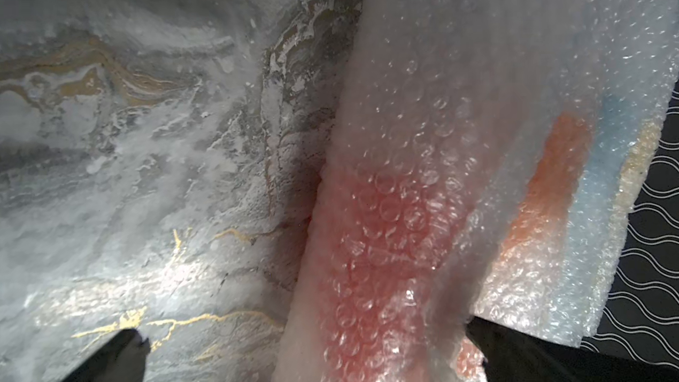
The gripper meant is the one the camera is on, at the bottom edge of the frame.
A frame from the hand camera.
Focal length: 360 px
The approach depth from the fingertips to the bubble wrap at pixel x=394, y=214 is about 7.0 centimeters.
The bubble wrap at pixel x=394, y=214 lies to the gripper's right.
